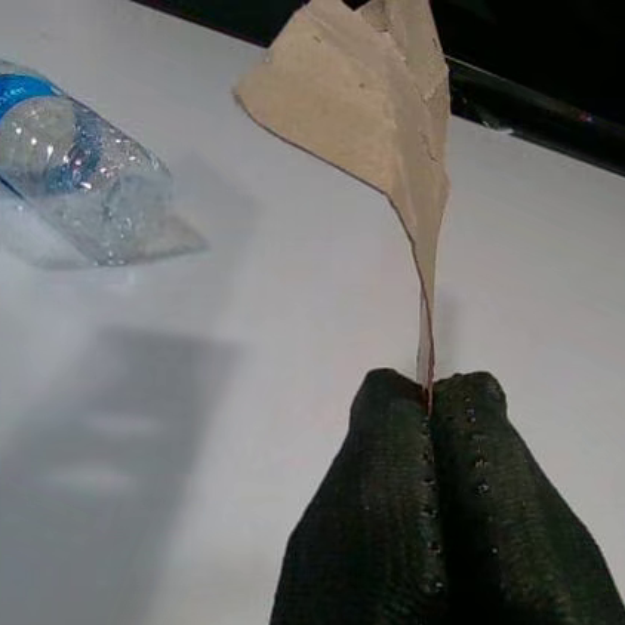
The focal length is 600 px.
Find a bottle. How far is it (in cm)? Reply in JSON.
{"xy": [49, 142], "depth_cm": 26.1}
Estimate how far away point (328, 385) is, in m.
0.25
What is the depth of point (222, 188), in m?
0.35
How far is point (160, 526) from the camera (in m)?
0.18
